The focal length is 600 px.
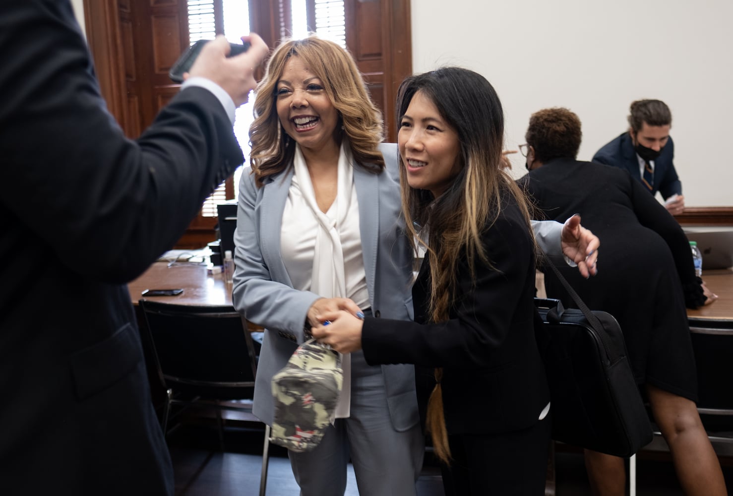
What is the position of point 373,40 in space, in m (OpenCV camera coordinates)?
(0.06, -1.86, 5.34)

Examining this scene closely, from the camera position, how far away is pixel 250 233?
68.0 inches

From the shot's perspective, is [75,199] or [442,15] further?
[442,15]

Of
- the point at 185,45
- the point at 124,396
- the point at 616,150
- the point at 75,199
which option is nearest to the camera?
the point at 75,199

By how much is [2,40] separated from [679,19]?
5272 mm

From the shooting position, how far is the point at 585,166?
240 centimetres

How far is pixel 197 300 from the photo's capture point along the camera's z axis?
2941 millimetres

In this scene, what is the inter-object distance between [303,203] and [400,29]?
12.9 ft

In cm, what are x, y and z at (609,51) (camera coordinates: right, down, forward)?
(198, -161, 486)

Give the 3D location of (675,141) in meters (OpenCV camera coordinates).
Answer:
(2.53, -0.87, 4.88)

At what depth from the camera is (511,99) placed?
16.7 feet

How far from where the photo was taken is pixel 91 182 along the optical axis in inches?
25.1

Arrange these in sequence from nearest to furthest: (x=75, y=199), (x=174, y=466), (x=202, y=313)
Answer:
(x=75, y=199), (x=202, y=313), (x=174, y=466)

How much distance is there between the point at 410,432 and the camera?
65.1 inches

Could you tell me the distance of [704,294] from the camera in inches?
92.6

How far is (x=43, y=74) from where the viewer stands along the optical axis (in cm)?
62

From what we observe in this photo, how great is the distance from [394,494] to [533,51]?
14.1 feet

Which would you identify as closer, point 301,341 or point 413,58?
point 301,341

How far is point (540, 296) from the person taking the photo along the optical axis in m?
3.10

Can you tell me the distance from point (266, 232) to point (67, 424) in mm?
921

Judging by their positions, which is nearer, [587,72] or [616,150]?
[616,150]

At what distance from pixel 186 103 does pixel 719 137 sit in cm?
513

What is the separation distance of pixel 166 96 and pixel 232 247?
322 centimetres
